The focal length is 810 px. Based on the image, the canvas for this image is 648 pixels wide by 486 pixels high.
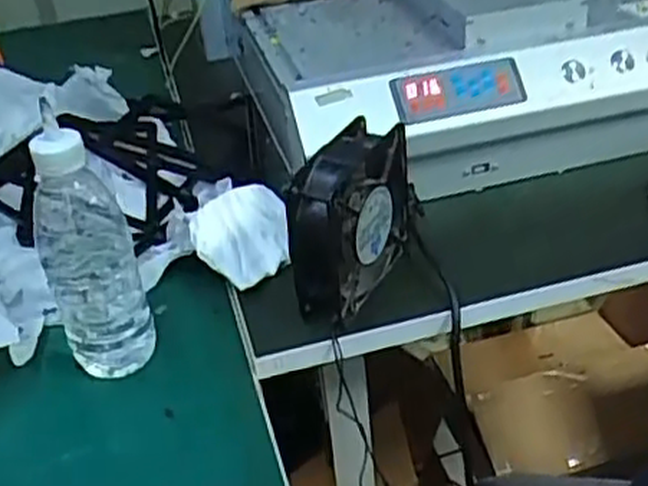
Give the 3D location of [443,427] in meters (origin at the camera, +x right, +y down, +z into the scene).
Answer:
(0.182, 0.282, 1.238)

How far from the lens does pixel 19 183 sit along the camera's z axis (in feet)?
2.34

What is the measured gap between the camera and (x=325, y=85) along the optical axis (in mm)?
661

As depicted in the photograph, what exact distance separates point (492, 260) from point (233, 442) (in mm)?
334

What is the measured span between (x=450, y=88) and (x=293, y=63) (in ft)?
0.45

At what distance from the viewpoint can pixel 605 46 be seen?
0.70 meters

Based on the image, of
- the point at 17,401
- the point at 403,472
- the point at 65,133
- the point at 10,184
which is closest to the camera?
the point at 65,133

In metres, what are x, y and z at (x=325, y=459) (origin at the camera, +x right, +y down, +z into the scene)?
(0.002, 0.287, 1.079)

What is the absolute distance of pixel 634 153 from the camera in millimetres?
746

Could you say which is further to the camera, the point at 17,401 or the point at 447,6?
the point at 447,6

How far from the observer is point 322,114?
2.224 ft

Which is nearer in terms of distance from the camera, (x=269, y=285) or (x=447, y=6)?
(x=269, y=285)

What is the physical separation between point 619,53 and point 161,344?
454 mm

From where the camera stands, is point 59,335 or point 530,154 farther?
point 530,154

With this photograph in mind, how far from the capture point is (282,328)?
60.5 centimetres

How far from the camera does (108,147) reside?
2.432 feet

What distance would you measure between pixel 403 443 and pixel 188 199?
2.100 ft

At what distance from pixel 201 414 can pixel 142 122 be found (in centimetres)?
35.2

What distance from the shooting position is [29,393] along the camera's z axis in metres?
0.57

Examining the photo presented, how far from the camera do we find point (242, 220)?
0.68 meters

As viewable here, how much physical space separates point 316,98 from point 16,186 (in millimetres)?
276

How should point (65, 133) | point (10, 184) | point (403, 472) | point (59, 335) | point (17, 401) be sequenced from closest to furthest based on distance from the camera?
point (65, 133), point (17, 401), point (59, 335), point (10, 184), point (403, 472)

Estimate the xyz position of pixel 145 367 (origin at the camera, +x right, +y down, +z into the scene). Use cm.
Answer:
(-13.3, 9.3, 60.8)
